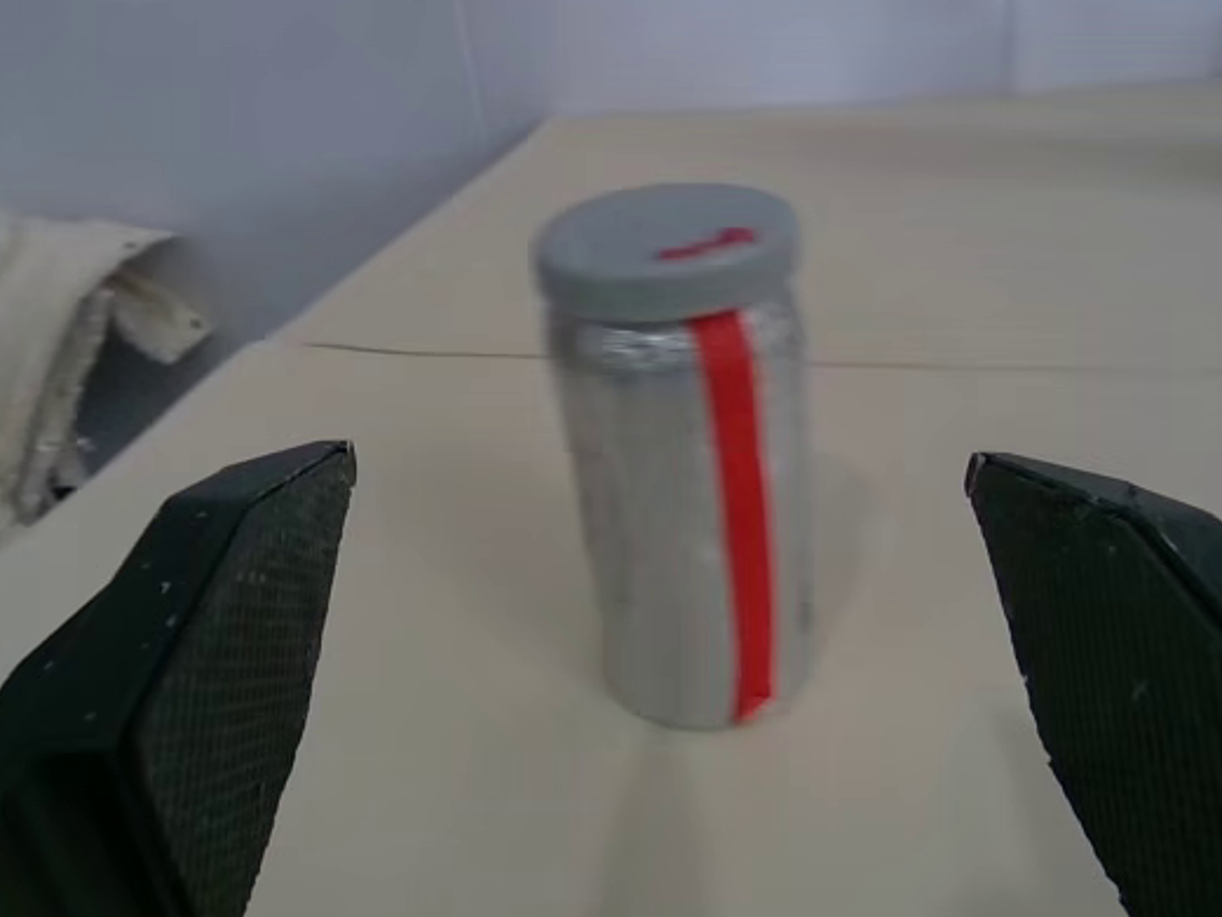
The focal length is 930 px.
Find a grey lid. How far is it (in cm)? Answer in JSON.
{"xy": [662, 252], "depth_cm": 14.9}
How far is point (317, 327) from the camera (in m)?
0.386
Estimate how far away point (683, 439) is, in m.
0.154
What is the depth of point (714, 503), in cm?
16.0
